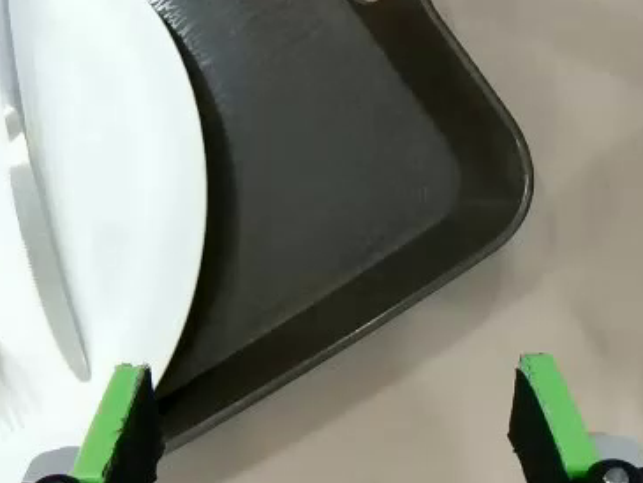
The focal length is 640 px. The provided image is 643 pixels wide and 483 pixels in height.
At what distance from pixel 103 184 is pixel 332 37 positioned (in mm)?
107

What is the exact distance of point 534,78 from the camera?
0.236 metres

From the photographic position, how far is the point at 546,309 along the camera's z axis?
23.2 cm

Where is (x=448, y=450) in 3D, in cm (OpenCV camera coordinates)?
(4.8, 8.1, 23.5)

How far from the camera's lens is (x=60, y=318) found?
24.1 cm

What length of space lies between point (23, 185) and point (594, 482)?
0.233m

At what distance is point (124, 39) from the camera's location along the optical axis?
0.771 ft

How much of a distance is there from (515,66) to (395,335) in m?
0.115

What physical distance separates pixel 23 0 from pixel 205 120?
100 mm

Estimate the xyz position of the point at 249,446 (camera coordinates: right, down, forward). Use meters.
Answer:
(-0.028, 0.081, 0.244)

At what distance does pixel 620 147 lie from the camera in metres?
0.231

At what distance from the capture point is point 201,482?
246 millimetres

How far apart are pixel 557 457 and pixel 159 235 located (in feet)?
0.549

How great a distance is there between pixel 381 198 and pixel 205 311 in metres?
0.081

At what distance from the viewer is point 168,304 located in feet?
0.753

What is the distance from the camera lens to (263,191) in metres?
0.246

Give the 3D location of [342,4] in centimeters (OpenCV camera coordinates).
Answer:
(0.8, -9.5, 24.6)

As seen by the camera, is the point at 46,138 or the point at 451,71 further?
the point at 46,138

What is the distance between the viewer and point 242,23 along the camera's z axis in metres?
0.251
